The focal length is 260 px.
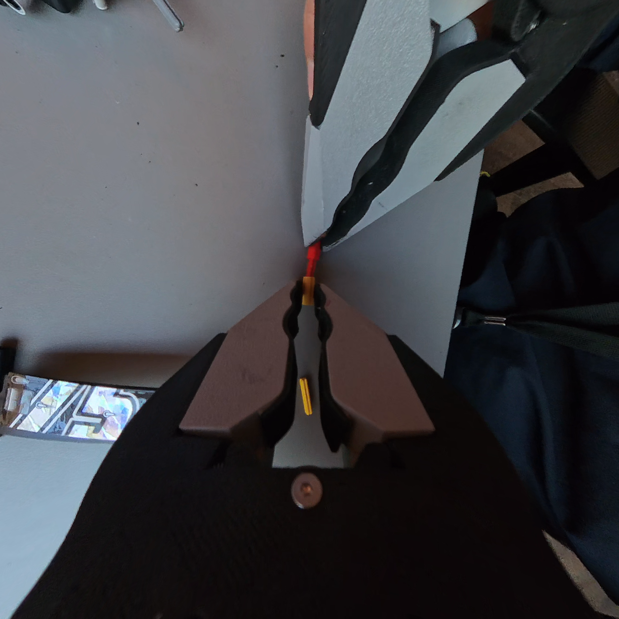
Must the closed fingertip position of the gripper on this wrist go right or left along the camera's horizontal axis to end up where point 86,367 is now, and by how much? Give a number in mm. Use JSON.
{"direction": "left", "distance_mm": 102}

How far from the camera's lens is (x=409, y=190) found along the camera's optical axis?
11.8 cm

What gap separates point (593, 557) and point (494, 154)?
4.652 ft

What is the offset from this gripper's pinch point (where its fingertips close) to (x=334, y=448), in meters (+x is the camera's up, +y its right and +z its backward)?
(-0.107, 0.017, -0.020)

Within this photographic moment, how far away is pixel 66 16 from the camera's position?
0.105 meters

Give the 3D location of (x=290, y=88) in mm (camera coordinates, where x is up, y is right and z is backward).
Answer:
(120, -10, -142)

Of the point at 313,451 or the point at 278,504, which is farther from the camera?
the point at 313,451

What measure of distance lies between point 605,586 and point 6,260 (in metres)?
0.415

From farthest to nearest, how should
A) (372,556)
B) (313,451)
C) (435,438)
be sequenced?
1. (313,451)
2. (435,438)
3. (372,556)

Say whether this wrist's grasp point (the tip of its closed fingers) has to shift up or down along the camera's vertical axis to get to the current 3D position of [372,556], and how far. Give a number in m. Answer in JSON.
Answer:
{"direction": "down", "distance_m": 0.055}

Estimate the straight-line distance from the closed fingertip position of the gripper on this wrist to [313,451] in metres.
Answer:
0.109

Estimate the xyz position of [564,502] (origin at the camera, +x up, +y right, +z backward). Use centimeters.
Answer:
(-14.8, 19.6, -19.9)

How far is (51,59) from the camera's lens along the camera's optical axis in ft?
0.344

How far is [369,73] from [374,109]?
0.010m

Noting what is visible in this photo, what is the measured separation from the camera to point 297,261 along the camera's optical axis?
153 mm

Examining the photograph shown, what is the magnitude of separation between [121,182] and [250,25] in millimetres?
103

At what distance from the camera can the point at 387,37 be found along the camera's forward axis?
0.242ft

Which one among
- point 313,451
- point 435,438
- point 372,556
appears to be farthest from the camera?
point 313,451

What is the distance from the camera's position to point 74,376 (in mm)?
117

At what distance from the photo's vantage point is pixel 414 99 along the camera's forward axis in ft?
0.321

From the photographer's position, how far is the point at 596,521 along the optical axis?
179 mm

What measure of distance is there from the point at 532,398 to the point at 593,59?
0.327 meters

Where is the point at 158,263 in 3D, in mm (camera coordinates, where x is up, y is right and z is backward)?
(22, -73, -126)

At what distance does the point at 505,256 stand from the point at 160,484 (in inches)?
12.08

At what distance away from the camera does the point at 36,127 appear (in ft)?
0.345

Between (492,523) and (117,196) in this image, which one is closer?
(492,523)
